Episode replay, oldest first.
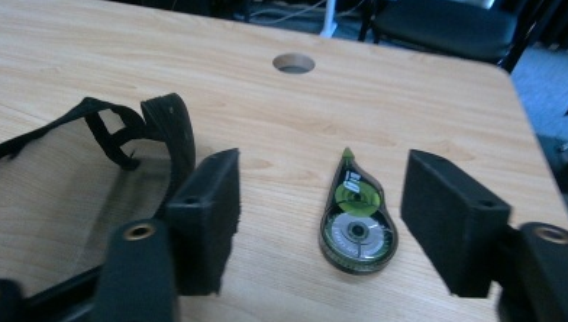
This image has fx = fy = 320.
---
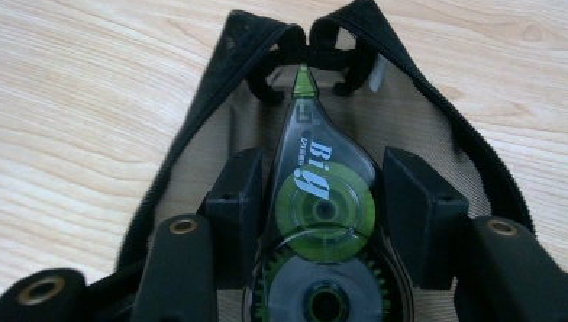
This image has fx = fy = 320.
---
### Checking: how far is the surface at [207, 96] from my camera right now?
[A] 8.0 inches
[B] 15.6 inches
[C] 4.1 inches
[C]

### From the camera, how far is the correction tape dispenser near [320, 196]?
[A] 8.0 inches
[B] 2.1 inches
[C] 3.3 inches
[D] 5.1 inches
[C]

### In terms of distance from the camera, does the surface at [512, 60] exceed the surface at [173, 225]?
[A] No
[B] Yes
[B]

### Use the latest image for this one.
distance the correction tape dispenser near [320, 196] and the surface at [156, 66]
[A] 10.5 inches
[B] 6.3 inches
[B]

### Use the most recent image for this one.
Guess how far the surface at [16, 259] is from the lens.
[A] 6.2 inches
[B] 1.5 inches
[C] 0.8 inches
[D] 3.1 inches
[A]

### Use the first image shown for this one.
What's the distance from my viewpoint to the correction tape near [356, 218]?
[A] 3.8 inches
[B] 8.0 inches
[B]

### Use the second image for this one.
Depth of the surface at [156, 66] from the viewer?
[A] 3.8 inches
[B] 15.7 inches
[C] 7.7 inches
[C]

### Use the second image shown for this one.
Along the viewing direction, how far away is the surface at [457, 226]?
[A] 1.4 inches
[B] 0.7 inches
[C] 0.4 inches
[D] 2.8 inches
[D]

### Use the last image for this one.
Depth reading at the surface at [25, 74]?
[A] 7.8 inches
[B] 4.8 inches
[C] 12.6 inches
[A]

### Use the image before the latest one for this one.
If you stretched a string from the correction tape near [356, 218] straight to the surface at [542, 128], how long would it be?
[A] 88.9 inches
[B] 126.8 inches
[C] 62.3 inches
[C]

